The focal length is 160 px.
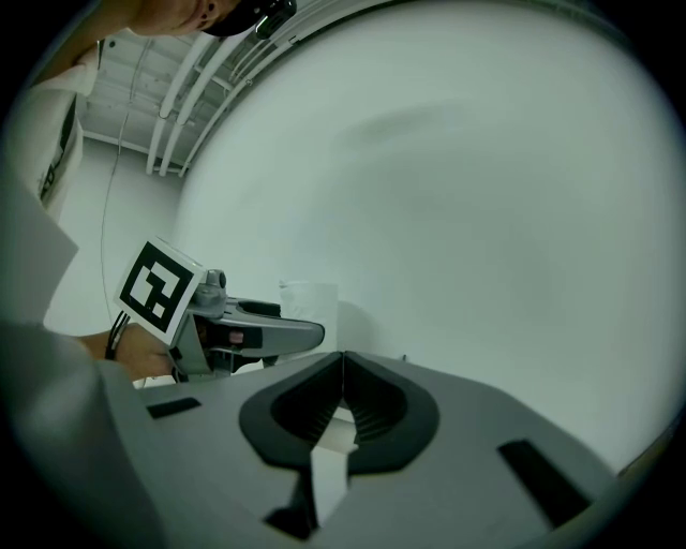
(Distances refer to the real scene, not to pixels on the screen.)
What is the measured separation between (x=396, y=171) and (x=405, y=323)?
0.681 feet

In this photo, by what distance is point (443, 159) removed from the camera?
171mm

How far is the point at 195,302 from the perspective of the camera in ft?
0.38

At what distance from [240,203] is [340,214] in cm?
32.6

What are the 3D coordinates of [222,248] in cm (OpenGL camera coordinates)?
(-35.7, 7.2, -40.8)

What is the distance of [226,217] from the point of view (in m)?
0.41

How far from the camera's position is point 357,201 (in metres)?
0.23

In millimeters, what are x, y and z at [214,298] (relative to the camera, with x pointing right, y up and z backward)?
(-121, -24, -127)

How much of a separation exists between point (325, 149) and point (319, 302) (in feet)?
0.92

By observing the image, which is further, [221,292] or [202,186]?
[202,186]

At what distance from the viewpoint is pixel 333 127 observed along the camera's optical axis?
0.26 m

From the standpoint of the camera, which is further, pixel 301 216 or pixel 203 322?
pixel 301 216

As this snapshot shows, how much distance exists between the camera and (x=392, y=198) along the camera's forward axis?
0.667 ft

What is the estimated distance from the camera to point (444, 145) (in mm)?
170

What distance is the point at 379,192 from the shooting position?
0.21 meters

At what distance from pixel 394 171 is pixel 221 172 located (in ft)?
2.16

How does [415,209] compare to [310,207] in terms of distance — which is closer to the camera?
[415,209]
